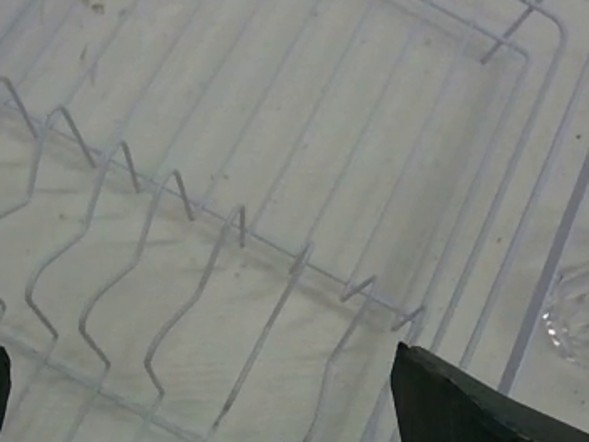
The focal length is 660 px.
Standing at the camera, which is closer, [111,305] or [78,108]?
[111,305]

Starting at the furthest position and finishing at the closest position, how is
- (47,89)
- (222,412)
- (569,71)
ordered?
1. (569,71)
2. (47,89)
3. (222,412)

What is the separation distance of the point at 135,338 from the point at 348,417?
0.123 meters

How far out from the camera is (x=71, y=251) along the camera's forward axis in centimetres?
34.5

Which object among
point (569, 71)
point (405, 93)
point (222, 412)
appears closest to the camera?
point (222, 412)

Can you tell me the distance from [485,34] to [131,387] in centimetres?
32.0

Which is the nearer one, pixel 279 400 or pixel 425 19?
pixel 279 400

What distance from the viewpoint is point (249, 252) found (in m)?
0.368

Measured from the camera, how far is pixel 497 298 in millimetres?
395

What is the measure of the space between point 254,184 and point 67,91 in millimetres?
120

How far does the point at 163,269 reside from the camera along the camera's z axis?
0.354 m

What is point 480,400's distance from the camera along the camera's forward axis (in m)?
0.108

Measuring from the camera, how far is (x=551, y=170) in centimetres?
42.9

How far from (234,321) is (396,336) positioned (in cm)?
9.3

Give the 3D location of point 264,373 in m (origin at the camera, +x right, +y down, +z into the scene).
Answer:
(-0.016, 0.083, 0.348)

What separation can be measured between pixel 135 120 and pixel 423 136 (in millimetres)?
176

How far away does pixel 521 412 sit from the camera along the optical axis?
10.6cm

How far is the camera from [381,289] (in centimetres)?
37.9

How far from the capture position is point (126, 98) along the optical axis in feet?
1.251

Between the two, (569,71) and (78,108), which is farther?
(569,71)

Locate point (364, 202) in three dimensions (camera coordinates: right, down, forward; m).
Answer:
(0.041, -0.010, 0.395)

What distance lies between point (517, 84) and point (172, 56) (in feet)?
0.731

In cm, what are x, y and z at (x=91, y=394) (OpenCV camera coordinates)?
(-10.5, 8.9, 32.3)
